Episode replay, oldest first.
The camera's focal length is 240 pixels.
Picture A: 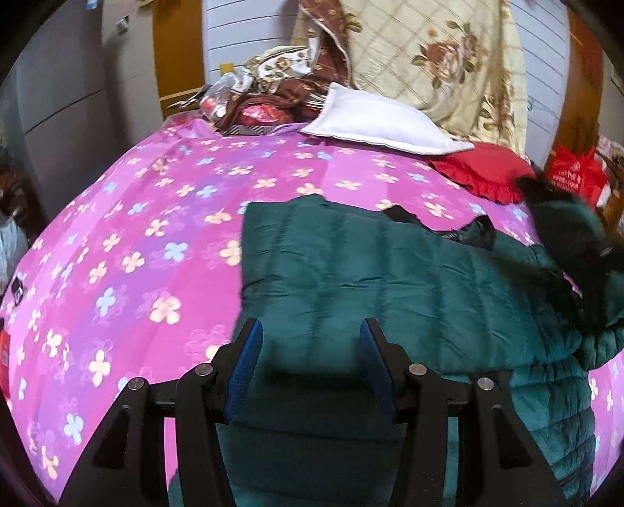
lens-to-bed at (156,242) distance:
29.0 centimeters
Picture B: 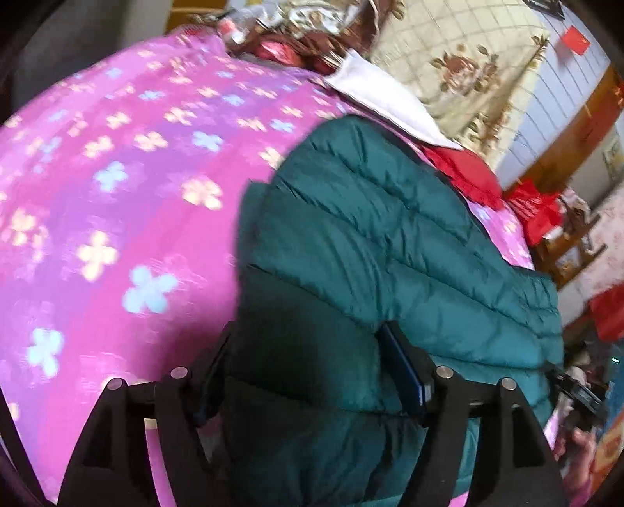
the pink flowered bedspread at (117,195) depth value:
15.9 centimeters
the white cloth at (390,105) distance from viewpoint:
51.9 centimeters
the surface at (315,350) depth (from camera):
7.9 centimeters
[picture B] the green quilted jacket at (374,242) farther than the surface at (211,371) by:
4.4 centimeters
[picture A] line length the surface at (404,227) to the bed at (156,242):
32.4 centimeters
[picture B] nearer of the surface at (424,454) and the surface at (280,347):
The surface at (424,454)
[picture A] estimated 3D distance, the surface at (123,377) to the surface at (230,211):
26.5 centimeters
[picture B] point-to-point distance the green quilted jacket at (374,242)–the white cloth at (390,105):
59.8 centimeters
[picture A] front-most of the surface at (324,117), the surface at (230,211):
The surface at (230,211)
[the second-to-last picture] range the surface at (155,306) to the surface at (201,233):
12.1 centimeters
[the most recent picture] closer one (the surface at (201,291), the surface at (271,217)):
The surface at (271,217)
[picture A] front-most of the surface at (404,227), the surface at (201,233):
The surface at (404,227)
